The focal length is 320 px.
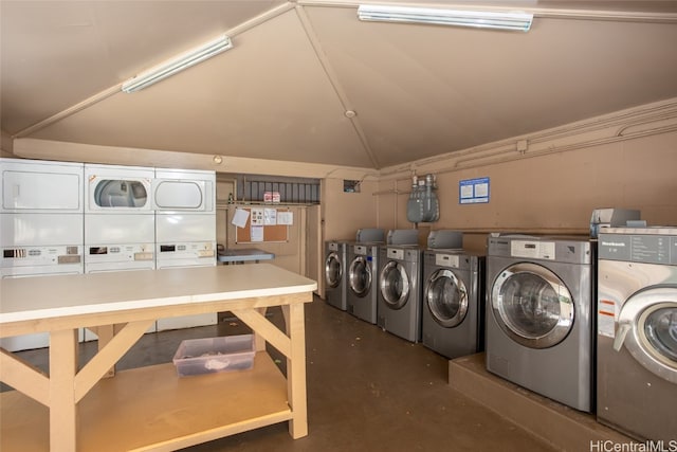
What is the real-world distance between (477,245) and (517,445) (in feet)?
7.87

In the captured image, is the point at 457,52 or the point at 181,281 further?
the point at 457,52

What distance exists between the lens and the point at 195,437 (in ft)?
5.27

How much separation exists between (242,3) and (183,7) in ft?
1.19

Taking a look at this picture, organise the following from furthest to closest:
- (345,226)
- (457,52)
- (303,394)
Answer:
(345,226)
(457,52)
(303,394)

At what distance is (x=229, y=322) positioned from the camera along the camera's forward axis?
4.14 m

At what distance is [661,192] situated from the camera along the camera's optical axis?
244 centimetres

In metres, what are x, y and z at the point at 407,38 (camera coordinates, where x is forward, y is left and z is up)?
(2.31, -0.51, 1.37)

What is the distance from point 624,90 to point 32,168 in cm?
532

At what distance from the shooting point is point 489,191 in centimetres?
372

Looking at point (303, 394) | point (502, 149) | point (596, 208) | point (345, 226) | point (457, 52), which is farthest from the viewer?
point (345, 226)

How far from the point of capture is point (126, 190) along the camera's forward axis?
3.68 meters

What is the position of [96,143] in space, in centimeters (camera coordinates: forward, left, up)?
(383, 292, 100)

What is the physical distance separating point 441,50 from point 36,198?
13.4 feet

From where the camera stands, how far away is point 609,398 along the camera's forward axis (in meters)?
1.69

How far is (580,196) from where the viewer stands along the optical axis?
2924 millimetres

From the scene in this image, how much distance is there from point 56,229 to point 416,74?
153 inches

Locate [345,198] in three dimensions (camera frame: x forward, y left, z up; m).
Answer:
(5.34, -0.12, 0.46)

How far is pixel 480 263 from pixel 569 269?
0.93 meters

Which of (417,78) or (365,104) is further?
(365,104)

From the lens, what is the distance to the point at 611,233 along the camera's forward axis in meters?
1.71

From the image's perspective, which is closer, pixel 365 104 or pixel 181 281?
pixel 181 281

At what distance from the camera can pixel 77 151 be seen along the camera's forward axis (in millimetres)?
3791
